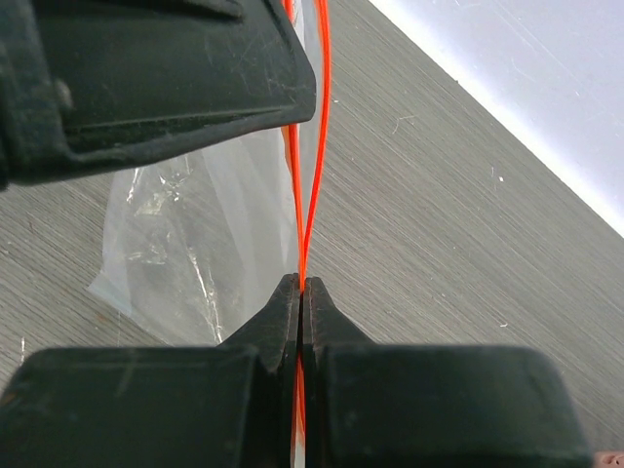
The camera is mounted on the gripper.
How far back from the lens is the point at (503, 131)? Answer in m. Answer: 0.572m
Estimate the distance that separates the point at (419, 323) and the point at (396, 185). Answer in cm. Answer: 15.4cm
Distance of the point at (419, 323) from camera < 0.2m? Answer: no
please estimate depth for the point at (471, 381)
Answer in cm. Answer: 3.3cm
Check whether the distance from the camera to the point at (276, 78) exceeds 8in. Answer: no
